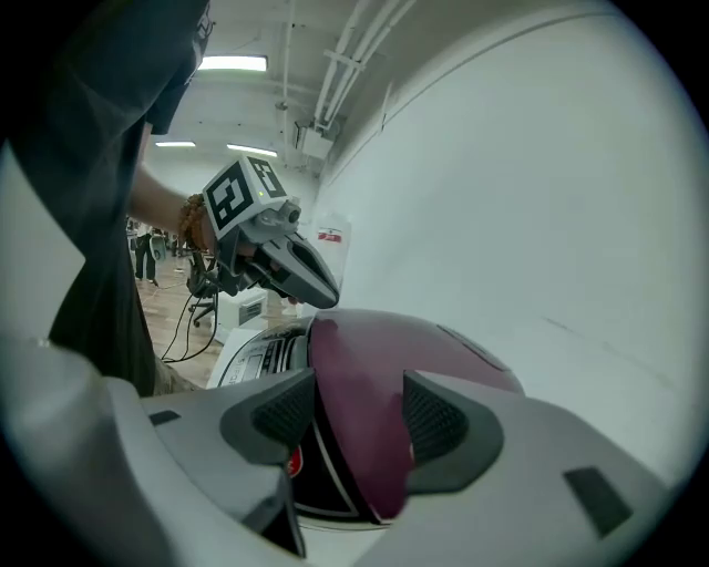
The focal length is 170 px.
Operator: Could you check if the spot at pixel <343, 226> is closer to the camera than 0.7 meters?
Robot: no
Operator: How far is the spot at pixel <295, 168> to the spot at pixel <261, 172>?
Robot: around 5.57 meters
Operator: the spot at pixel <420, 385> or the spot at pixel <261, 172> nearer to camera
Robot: the spot at pixel <420, 385>
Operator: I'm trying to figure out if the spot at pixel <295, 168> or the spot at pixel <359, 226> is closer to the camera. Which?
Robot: the spot at pixel <359, 226>
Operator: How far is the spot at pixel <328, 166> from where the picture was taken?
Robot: around 3.27 meters
